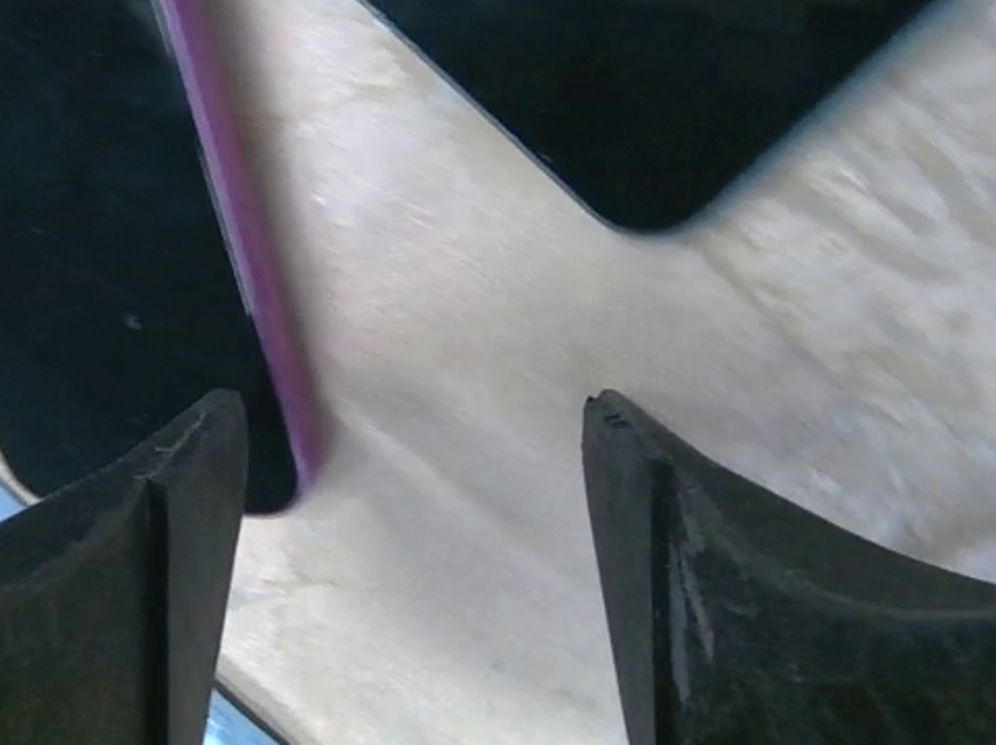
The lateral move that lines the hand up with the pink-cased phone at <235, 181> is 3.0 cm to the left.
Measured along the approach axis, the fingertips are short of the pink-cased phone at <235, 181> by 2.9 cm.
